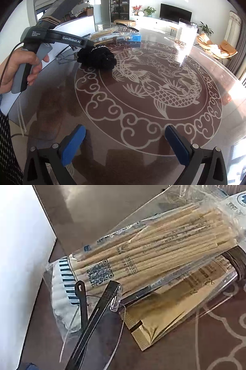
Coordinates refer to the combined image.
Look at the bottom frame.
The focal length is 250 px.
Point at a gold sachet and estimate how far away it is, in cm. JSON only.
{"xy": [169, 308], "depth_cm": 15.6}
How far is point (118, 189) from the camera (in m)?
0.27
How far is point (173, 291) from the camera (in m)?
0.16
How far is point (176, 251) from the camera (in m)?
0.14
